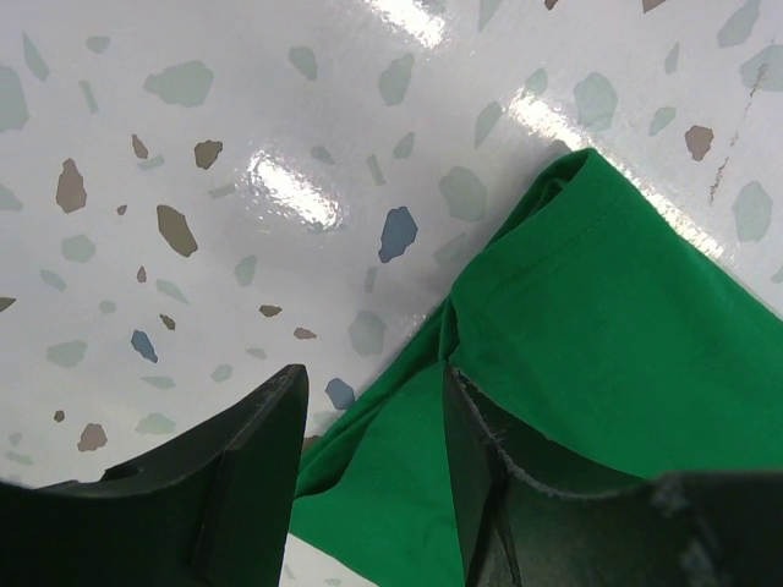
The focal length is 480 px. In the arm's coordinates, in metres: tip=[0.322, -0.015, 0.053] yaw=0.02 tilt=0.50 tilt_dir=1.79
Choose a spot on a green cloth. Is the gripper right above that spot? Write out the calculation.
Green cloth: pixel (600, 329)
Going straight down, the gripper lands at: (389, 323)
Gap right in the picture ≈ 0.079 m
Gap up in the picture ≈ 0.002 m
Picture right, in the arm's axes = (cos(yaw), sin(yaw)) = (cos(0.02), sin(0.02)) = (1.000, 0.020)
Picture up, in the arm's axes = (-sin(yaw), cos(yaw)) = (-0.020, 1.000)
Move = gap right × picture right + gap up × picture up = 0.079 × (1.000, 0.020) + 0.002 × (-0.020, 1.000) = (0.079, 0.004) m
Goal = tip + move = (0.322, -0.015) + (0.079, 0.004) = (0.401, -0.011) m
Distance to move = √(0.079² + 0.004²) = 0.079 m
Lined up (within 0.02 m)? 0.079 ≥ 0.02, so no
